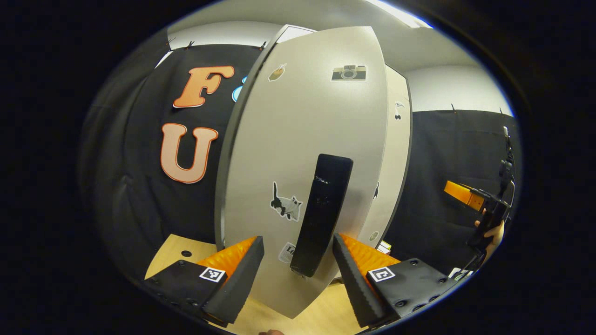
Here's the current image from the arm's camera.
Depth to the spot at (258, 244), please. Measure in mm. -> 126 mm
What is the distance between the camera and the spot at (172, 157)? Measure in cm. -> 52.7 cm
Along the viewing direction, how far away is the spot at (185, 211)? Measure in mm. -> 575 mm
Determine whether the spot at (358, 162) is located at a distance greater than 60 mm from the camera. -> Yes
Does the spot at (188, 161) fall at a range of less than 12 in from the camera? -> No
